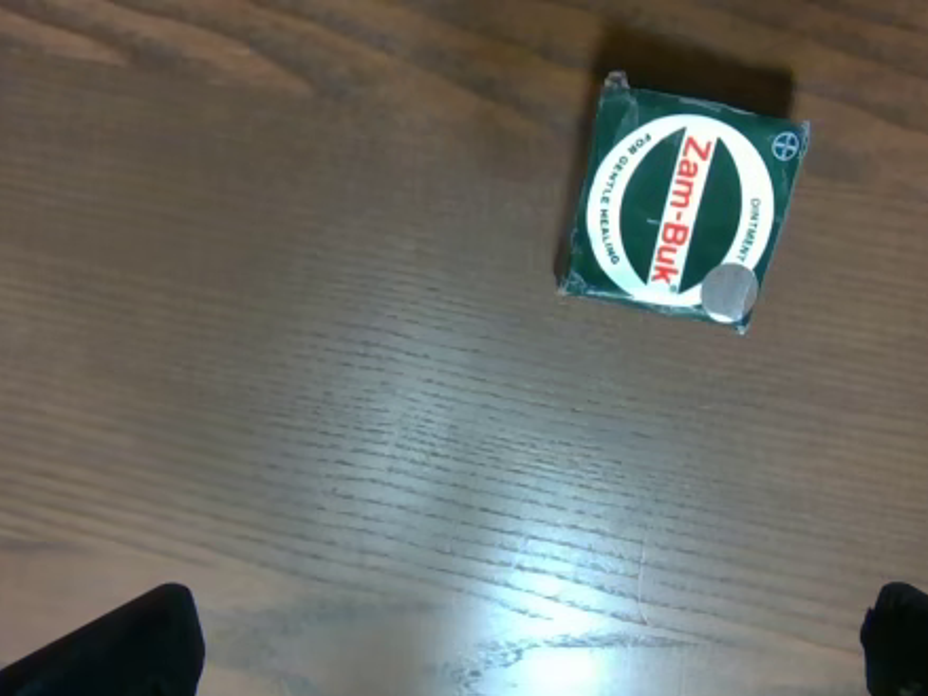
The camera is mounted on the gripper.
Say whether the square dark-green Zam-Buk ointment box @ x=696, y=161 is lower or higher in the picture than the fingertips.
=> Higher.
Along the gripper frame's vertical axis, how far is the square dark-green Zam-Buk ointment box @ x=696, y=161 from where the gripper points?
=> 4.2 cm up.
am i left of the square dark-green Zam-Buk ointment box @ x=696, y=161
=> yes
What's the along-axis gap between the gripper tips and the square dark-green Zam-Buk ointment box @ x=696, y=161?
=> Approx. 13.6 cm.
